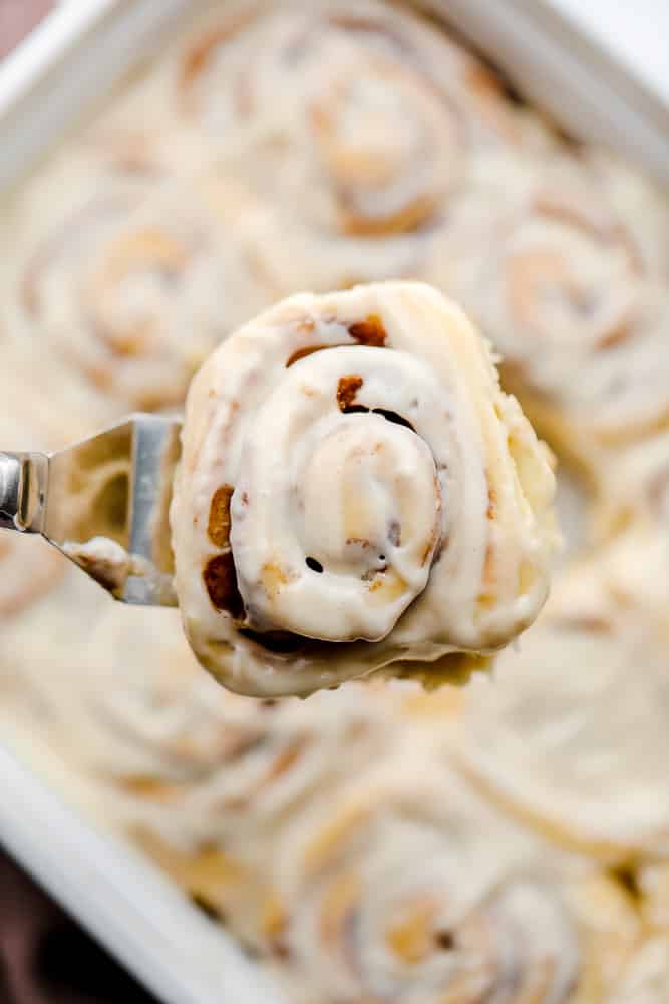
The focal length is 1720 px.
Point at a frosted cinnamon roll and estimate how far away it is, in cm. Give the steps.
Position in the image: (354, 494)
Edges: (270, 693), (438, 295)
Size in the image = √((438 − 270)² + (693 − 295)²) = 432 px
Physical size ≈ 9.2 cm
Depth = focal length × physical size / size in the image = 1720 × 9.2 / 432 = 36.6 cm
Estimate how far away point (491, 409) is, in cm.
36.9
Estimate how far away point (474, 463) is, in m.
0.364
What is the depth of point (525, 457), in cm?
37.9
